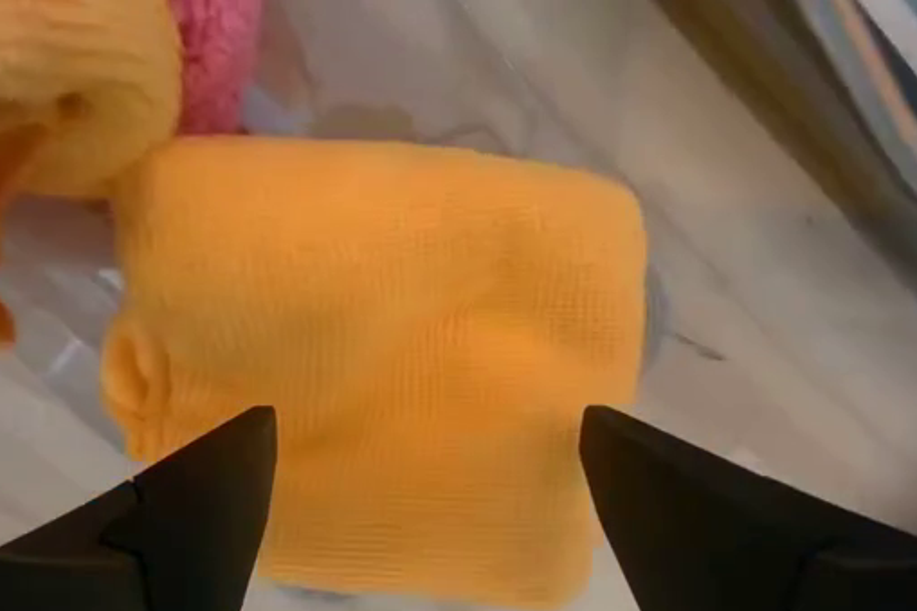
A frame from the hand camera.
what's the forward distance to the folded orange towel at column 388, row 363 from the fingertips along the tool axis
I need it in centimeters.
2.0 centimeters
